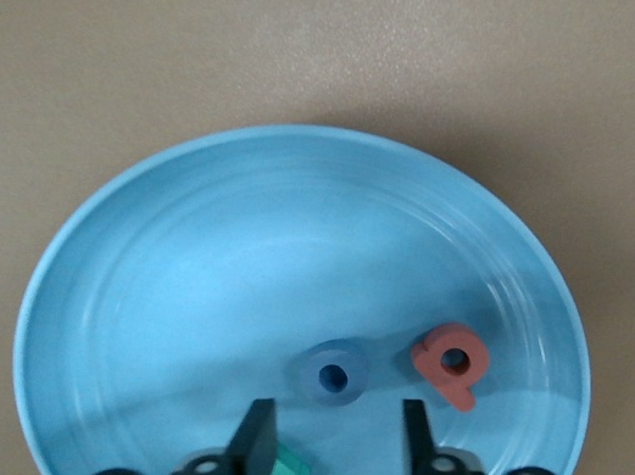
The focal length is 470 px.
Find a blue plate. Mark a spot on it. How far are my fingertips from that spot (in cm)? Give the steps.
Where the fingertips would meet: at (337, 424), depth ≈ 16.4 cm
Blue plate: at (218, 255), depth ≈ 16.8 cm
Ahead = object depth - fingertip depth = 16.8 - 16.4 = 0.4 cm
Right of the fingertips ≈ -4.2 cm
Down from the fingertips ≈ -5.9 cm
Total distance = sqrt(ahead^2 + right^2 + down^2) = sqrt(0.4^2 + (-4.2)^2 + (-5.9)^2) = 7.3 cm
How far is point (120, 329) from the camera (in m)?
0.172
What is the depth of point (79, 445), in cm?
17.4
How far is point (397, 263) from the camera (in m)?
0.169
